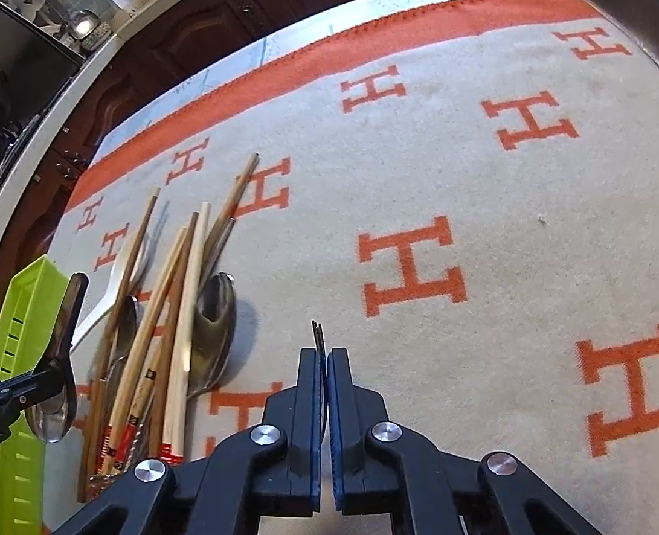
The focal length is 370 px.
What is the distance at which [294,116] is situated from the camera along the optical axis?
26.9 centimetres

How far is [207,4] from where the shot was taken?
0.685 meters

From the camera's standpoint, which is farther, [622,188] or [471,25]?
[471,25]

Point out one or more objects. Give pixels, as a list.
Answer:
- tray (19, 327)
- fork (317, 332)

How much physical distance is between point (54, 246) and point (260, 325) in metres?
0.401

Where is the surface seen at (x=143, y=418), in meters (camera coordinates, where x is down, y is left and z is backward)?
(0.087, 0.106, -0.181)

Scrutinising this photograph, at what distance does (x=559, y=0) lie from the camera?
0.703ft

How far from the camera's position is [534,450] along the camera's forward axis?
0.357ft

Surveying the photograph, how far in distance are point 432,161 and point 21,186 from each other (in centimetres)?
64.5

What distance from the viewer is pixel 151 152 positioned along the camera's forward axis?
36.6cm

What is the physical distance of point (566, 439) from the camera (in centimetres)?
10.5

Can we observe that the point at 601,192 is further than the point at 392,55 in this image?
No

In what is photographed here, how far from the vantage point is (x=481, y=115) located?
0.628 feet

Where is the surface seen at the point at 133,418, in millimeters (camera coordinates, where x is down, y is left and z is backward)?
(89, 114, -183)

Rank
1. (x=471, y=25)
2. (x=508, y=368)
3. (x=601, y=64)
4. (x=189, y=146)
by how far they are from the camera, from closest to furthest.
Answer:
(x=508, y=368), (x=601, y=64), (x=471, y=25), (x=189, y=146)

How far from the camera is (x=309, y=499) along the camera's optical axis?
0.064 meters

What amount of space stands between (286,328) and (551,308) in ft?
0.406

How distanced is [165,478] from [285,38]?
44.0 cm
